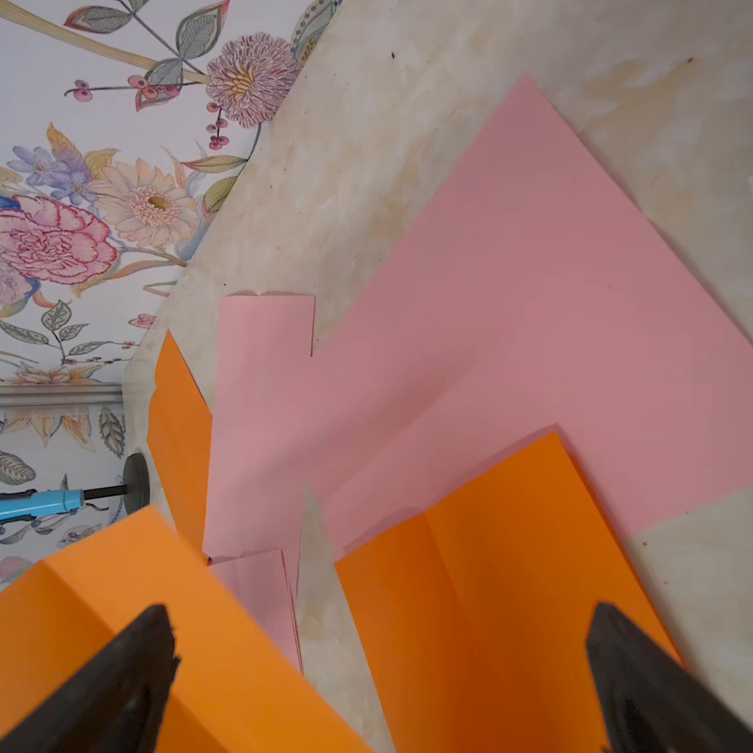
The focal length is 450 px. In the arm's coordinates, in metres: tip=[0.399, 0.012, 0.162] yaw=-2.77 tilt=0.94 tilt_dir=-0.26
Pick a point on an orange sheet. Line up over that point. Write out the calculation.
Orange sheet: pixel (475, 589)
Spot straight below the gripper: (635, 518)
Gap right in the picture ≈ -0.082 m
Gap up in the picture ≈ -0.052 m
Picture right, in the arm's axes = (cos(yaw), sin(yaw)) = (cos(-2.77), sin(-2.77)) = (-0.932, -0.363)
Picture up, in the arm's axes = (-sin(yaw), cos(yaw)) = (0.363, -0.932)
Move = gap right × picture right + gap up × picture up = -0.082 × (-0.932, -0.363) + (-0.052) × (0.363, -0.932) = (0.058, 0.078) m
Goal = tip + move = (0.399, 0.012) + (0.058, 0.078) = (0.457, 0.090) m
Length of the move = √(0.058² + 0.078²) = 0.097 m
Lined up before moving (within 0.02 m)? 0.097 ≥ 0.02, so no
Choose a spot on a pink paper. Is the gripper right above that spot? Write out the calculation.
Pink paper: pixel (262, 325)
Spot straight below the gripper: (635, 518)
Gap right in the picture ≈ -0.345 m
Gap up in the picture ≈ 0.117 m
Picture right, in the arm's axes = (cos(yaw), sin(yaw)) = (cos(-2.77), sin(-2.77)) = (-0.932, -0.363)
Picture up, in the arm's axes = (-sin(yaw), cos(yaw)) = (0.363, -0.932)
Move = gap right × picture right + gap up × picture up = -0.345 × (-0.932, -0.363) + 0.117 × (0.363, -0.932) = (0.364, 0.016) m
Goal = tip + move = (0.399, 0.012) + (0.364, 0.016) = (0.763, 0.028) m
Length of the move = √(0.364² + 0.016²) = 0.364 m
Lined up (within 0.02 m)? 0.364 ≥ 0.02, so no
